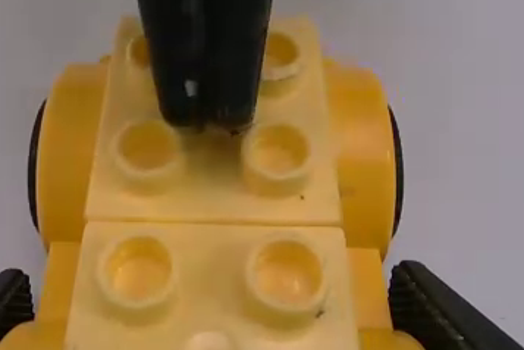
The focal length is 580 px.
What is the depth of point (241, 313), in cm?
6.2
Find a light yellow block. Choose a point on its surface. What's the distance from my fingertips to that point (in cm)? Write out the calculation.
Where the fingertips would meet: at (209, 299), depth ≈ 9.5 cm
Light yellow block: at (209, 328), depth ≈ 6.1 cm
Ahead = object depth − fingertip depth = 6.1 − 9.5 = -3.4 cm
Right of the fingertips ≈ 0.0 cm
Down from the fingertips ≈ -0.9 cm
Distance = √(ahead² + right² + down²) = √((-3.4)² + 0.0² + (-0.9)²) = 3.5 cm
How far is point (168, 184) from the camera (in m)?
0.072
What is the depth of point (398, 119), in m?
0.131
